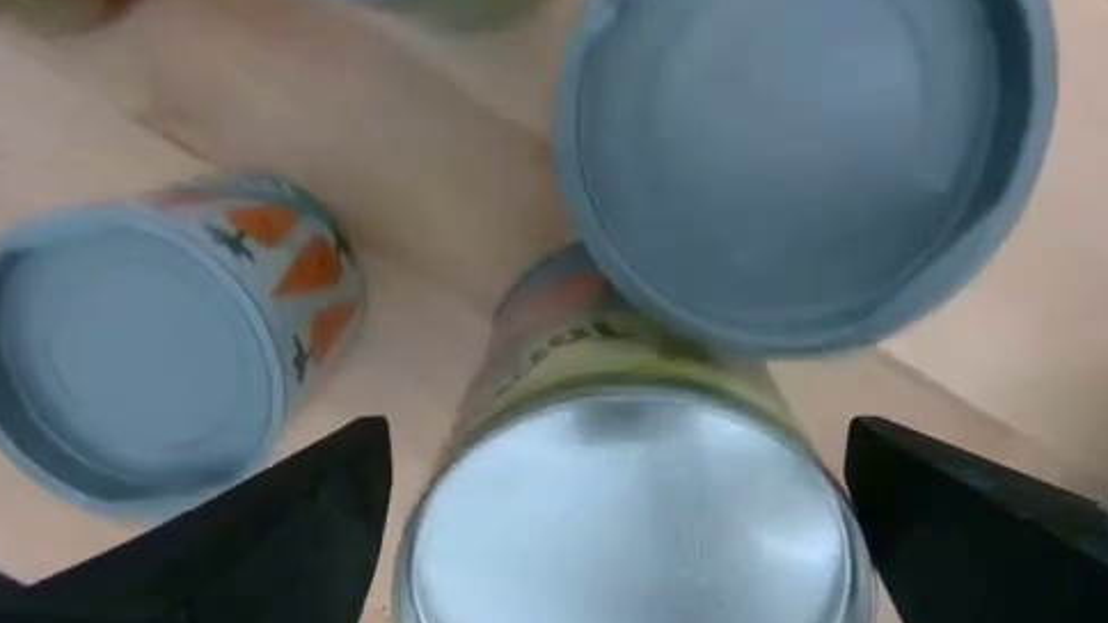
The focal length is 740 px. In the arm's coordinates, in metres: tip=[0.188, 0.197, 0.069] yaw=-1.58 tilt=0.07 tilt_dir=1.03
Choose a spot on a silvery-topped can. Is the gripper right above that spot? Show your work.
Silvery-topped can: at (623, 553)
Spot straight below the gripper: (631, 443)
Error right in the image ≈ -0.002 m
Error up in the image ≈ -0.005 m
Image right, in the arm's axes = (cos(yaw), sin(yaw)) = (cos(-1.58), sin(-1.58)) = (-0.009, -1.000)
Image up, in the arm's axes = (-sin(yaw), cos(yaw)) = (1.000, -0.009)
Move = error right × image right + error up × image up = -0.002 × (-0.009, -1.000) + (-0.005) × (1.000, -0.009) = (-0.005, 0.002) m
Target = tip + move = (0.188, 0.197) + (-0.005, 0.002) = (0.183, 0.199) m
Distance to move = √((-0.005)² + 0.002²) = 0.005 m
Lined up (within 0.02 m)? 0.005 < 0.02, so yes
